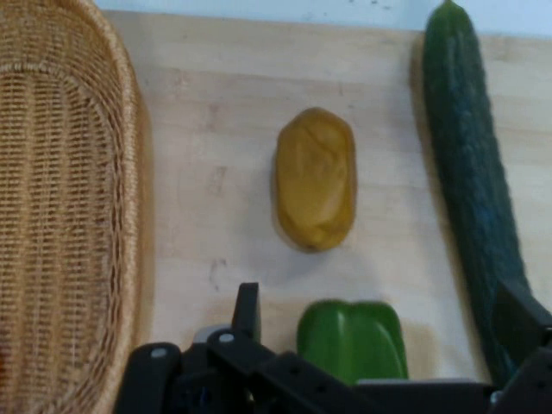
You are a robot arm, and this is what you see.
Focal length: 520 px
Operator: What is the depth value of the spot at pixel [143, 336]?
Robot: approx. 13.9 in
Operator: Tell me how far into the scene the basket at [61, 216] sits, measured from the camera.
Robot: approx. 14.6 in
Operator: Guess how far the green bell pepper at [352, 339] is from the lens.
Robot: approx. 11.1 in
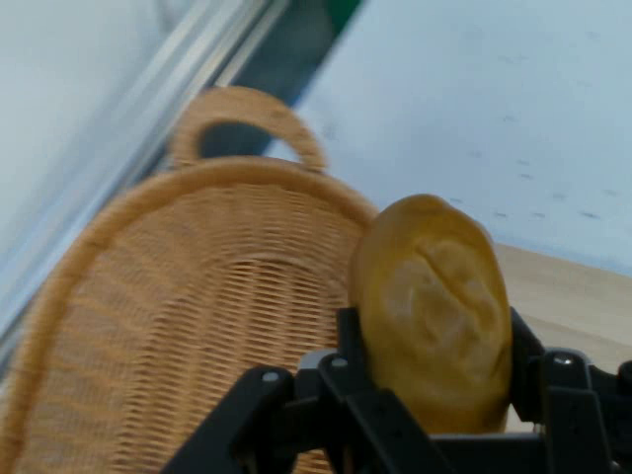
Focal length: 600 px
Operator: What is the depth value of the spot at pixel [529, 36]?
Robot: approx. 19.6 in
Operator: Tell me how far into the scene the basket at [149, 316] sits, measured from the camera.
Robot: approx. 16.8 in
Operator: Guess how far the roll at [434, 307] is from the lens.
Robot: approx. 6.1 in
